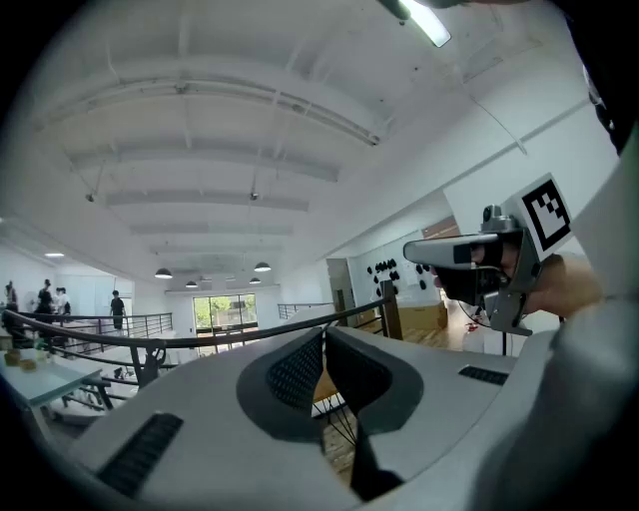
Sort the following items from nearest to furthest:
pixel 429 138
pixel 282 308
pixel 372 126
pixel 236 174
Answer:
pixel 429 138, pixel 372 126, pixel 236 174, pixel 282 308

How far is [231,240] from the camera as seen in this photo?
493.9cm

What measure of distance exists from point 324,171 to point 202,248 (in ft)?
16.865

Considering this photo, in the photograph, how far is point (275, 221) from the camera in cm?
464.5

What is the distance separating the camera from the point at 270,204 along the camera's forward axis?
12.007ft

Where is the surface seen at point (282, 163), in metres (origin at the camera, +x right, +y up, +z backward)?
(-0.711, 1.670, -2.438)

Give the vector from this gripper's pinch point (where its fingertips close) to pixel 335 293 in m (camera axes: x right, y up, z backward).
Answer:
(0.314, -0.804, -3.143)

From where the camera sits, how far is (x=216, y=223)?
13.129 ft

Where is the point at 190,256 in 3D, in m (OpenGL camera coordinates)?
(-5.314, -0.075, -4.984)

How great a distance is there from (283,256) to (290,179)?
3.660 m

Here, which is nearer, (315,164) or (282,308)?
(315,164)

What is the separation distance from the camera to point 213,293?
5.497 m

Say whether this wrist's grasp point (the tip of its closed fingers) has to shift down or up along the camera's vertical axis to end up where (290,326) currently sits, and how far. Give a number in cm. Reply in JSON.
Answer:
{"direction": "down", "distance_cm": 61.6}

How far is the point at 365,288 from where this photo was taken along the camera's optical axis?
4880mm

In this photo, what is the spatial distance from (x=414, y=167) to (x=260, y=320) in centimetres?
681.8

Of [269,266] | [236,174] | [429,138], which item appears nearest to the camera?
[429,138]

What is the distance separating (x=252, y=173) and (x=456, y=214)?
3390mm

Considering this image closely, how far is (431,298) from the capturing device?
3085 mm

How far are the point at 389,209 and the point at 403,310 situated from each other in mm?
2509

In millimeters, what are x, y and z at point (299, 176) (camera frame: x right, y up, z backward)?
(-441, 1567, -2764)

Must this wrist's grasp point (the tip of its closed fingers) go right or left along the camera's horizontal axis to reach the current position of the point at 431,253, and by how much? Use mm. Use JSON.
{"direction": "right", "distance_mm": 114}

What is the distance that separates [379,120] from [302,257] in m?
3.940

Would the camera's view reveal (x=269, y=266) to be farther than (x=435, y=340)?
Yes

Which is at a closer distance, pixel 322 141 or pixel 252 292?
pixel 322 141

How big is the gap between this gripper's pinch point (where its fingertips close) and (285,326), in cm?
138.2

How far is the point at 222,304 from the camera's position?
18.482 feet

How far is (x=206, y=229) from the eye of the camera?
3931 mm
